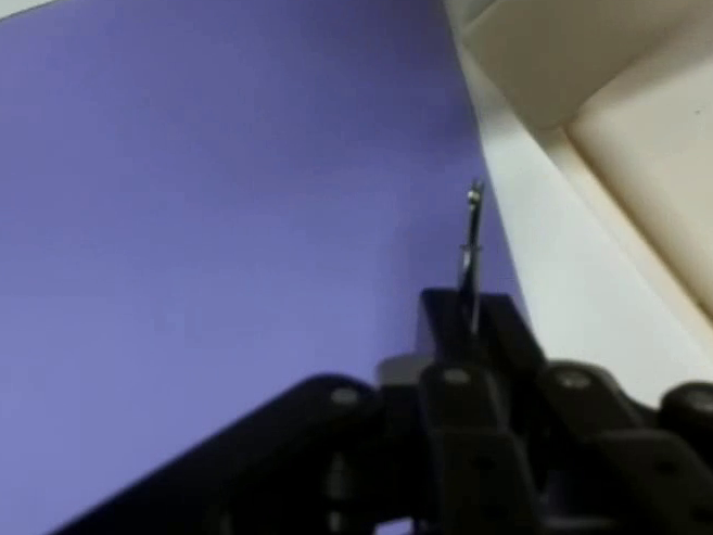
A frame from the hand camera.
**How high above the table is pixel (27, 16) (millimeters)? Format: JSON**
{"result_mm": 0}

